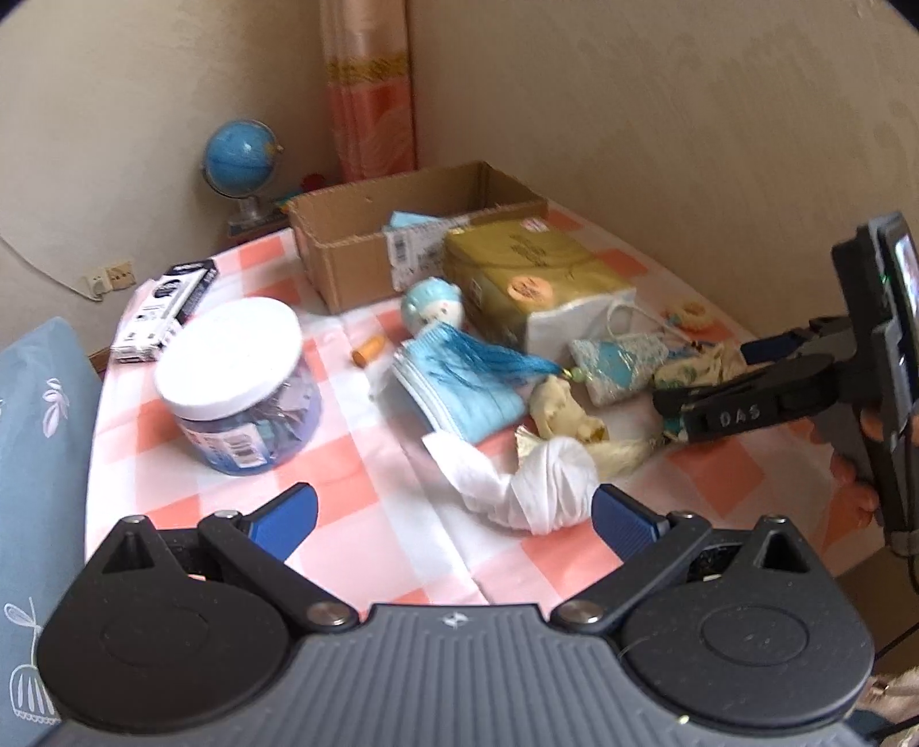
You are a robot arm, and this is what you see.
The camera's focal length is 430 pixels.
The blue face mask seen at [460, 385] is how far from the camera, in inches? 10.3 in
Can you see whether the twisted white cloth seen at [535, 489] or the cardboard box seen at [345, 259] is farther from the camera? the cardboard box
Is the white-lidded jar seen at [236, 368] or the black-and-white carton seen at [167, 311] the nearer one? the white-lidded jar
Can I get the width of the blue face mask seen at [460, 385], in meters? 0.051 m
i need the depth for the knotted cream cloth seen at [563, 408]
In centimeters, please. 24.7 cm
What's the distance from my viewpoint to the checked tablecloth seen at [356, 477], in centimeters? 24.7 cm
